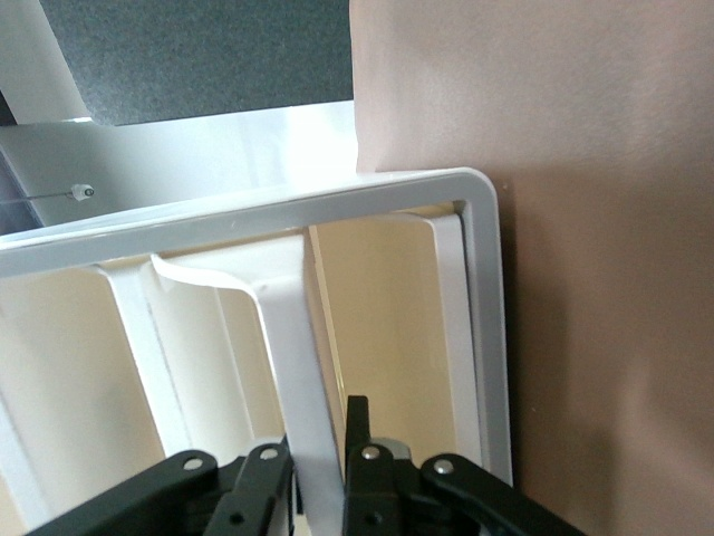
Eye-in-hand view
### Say which is nearer to the lens: the surface at (396, 403) or the surface at (310, 413).
The surface at (310, 413).

### Would you say the lowest drawer seen at (296, 369) sits under 20 centimetres away from the camera? True or false?
True.

### I need to know which of the surface at (635, 288) and the surface at (287, 241) is farther from the camera.
The surface at (287, 241).

